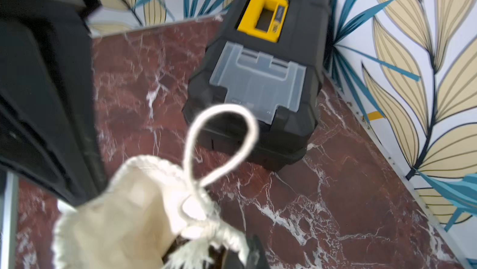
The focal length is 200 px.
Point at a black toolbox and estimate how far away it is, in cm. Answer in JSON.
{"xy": [266, 74], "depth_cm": 30.0}
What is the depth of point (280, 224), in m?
0.384
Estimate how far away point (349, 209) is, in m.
0.412
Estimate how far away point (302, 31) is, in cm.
36.0
